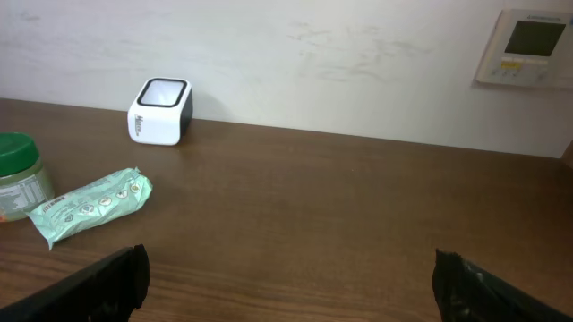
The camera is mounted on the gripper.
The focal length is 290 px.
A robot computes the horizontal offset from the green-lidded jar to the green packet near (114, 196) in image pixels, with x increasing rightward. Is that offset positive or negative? positive
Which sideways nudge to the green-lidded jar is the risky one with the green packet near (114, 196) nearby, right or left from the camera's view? right
